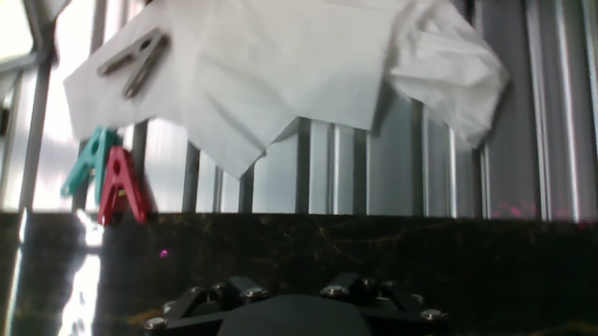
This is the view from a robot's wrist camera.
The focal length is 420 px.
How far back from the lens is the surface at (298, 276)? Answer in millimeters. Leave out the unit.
284
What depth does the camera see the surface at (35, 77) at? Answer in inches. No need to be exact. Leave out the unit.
13
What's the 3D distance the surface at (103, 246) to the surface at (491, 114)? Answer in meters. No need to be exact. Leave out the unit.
0.28
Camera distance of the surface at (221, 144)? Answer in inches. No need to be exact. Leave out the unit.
12
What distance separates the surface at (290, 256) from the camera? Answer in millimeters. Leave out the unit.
287
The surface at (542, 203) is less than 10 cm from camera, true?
no
